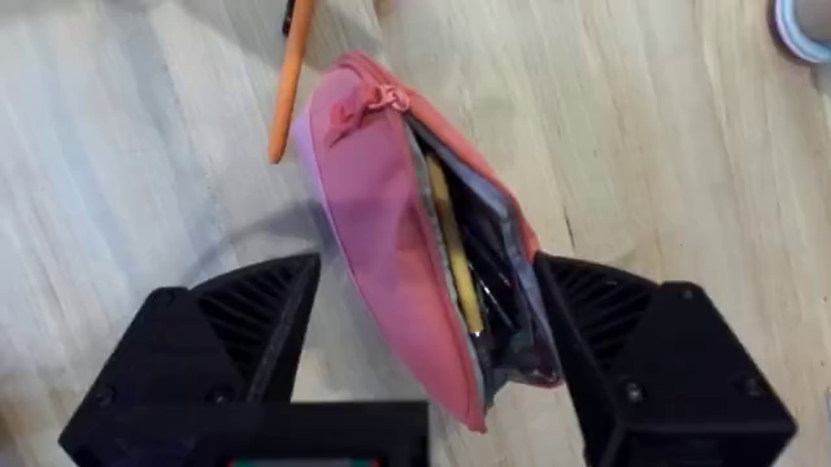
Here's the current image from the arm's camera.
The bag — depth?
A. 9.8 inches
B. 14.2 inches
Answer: A. 9.8 inches
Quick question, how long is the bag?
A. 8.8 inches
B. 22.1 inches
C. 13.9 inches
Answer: A. 8.8 inches
